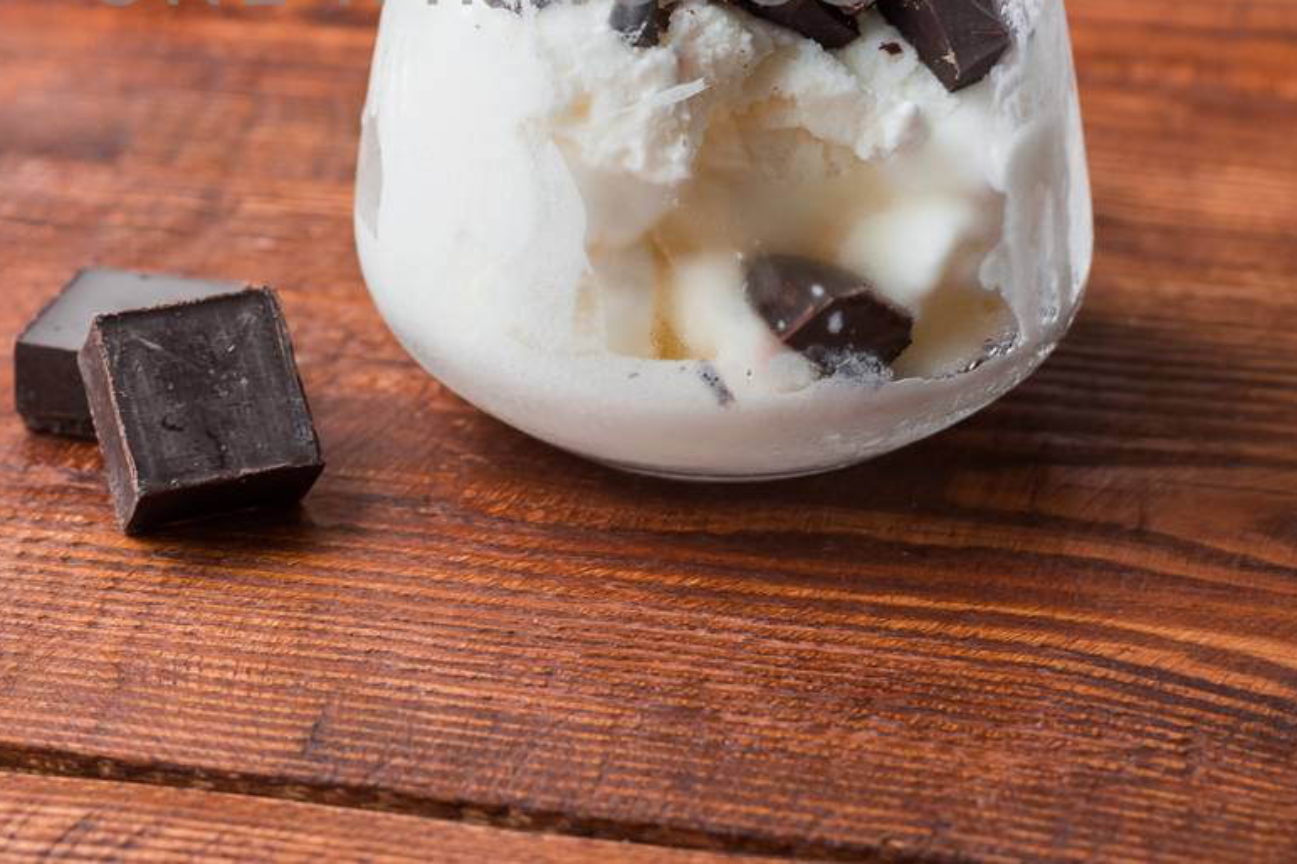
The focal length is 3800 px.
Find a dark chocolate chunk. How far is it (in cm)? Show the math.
Pixel: (199, 409)
Edge pixels: (110, 315), (289, 501)
Size in pixels = sqrt((289 - 110)**2 + (501 - 315)**2) = 258 px
Real size ~ 3.2 cm
Depth = focal length * real size / size in pixels = 3800 * 3.2 / 258 = 47.1 cm
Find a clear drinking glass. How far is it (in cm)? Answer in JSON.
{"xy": [701, 96], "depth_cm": 44.5}
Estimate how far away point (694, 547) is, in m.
0.47
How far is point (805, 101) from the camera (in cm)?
44.7
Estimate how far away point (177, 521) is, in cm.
47.5
